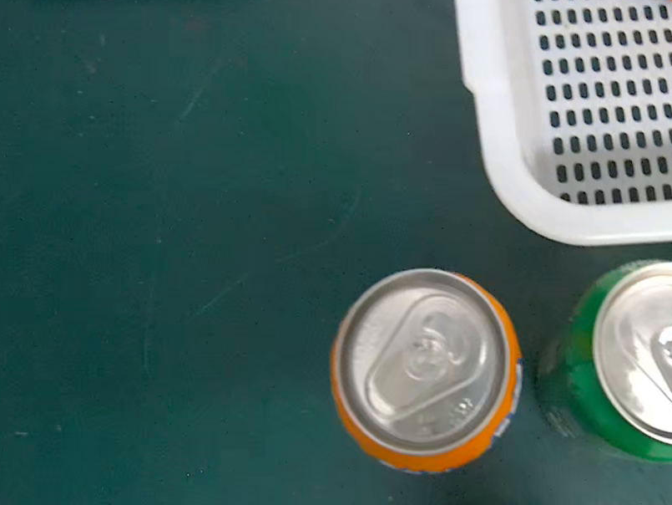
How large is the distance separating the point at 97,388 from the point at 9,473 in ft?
0.17

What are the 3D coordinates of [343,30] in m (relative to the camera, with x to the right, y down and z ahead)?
(0.008, -0.124, 0.351)

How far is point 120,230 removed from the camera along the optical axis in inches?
13.48

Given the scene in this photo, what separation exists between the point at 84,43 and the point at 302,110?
138 millimetres

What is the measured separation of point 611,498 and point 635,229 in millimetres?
138

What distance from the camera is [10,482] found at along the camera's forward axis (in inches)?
12.39

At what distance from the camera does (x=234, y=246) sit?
0.33 m

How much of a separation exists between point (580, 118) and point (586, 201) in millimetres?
46

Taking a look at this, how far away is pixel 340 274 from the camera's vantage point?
0.31 meters

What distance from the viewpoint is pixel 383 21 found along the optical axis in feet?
1.14

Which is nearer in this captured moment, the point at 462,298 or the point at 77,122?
the point at 462,298

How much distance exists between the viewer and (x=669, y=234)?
0.575 ft

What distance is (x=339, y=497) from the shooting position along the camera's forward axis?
0.27 metres

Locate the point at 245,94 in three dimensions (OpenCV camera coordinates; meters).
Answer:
(-0.047, -0.085, 0.352)

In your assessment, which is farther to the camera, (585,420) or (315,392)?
(315,392)

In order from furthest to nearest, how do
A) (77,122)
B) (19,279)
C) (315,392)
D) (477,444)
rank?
(77,122) → (19,279) → (315,392) → (477,444)

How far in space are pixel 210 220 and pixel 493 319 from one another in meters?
0.20

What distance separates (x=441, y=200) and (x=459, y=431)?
0.16 metres

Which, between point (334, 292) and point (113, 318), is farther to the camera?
point (113, 318)

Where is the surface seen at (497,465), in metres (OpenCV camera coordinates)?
(0.078, 0.097, 0.260)

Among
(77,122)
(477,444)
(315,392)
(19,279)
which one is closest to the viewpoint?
(477,444)

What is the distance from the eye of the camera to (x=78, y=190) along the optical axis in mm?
355

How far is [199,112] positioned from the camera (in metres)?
0.35
